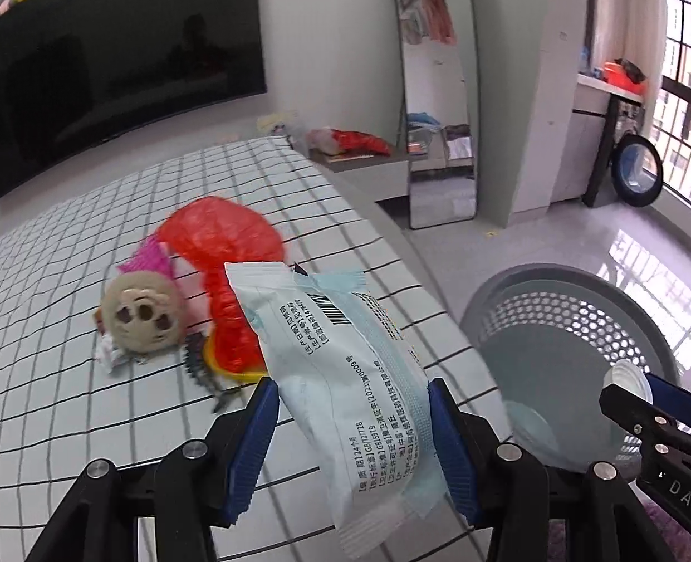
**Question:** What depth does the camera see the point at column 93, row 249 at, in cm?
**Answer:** Depth: 39.4 centimetres.

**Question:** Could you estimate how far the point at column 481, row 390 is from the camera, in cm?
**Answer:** Close to 22.1 centimetres.

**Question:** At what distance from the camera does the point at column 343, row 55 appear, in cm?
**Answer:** Depth: 128.0 centimetres.

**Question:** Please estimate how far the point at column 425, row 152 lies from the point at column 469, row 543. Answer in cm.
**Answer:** The distance is about 161.9 centimetres.

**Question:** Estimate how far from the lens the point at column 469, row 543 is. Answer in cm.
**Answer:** Somewhere near 14.1 centimetres.

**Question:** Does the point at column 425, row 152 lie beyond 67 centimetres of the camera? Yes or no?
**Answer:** yes

